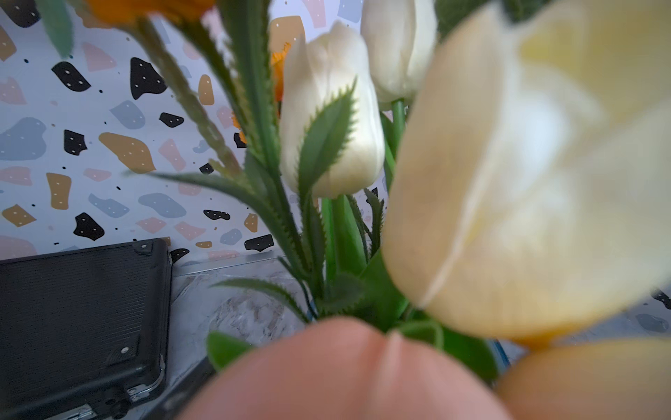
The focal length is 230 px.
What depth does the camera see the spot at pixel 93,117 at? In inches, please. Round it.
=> approx. 11 inches
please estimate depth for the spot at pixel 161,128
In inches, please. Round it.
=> approx. 12 inches
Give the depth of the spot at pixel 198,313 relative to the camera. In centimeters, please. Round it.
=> approx. 35 centimeters
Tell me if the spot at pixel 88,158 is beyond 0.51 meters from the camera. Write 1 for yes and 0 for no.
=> 0
